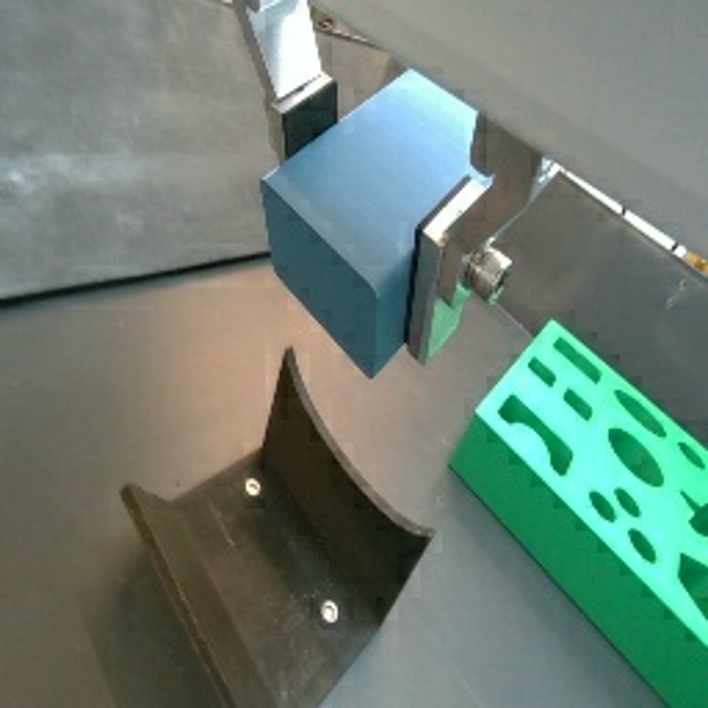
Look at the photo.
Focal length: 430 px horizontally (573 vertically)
**Question:** Let me know the depth of the point at column 81, row 468. Tell me briefly.
**Answer:** The depth is 25.8cm.

**Question:** How far into the scene is the point at column 537, row 275, counting from the camera? Tell me briefly.
**Answer:** It's 57.4cm away.

**Question:** Depth reading at the point at column 316, row 667? Tell me briefly.
**Answer:** That's 23.0cm.

**Question:** I need to know: is the point at column 23, row 629 over 50cm from the camera? True or false?
**Answer:** False

**Question:** please estimate depth for the point at column 518, row 579
Tell me briefly.
**Answer:** Close to 32.2cm.

**Question:** The point at column 673, row 665 and the point at column 161, row 183: which of them is farther from the lens? Tell me briefly.
**Answer:** The point at column 161, row 183, I'd say.

**Question:** Measure how far the point at column 161, row 183 and the point at column 81, row 468 are from each other. Tell me briefly.
**Answer:** Just about 21.4cm.

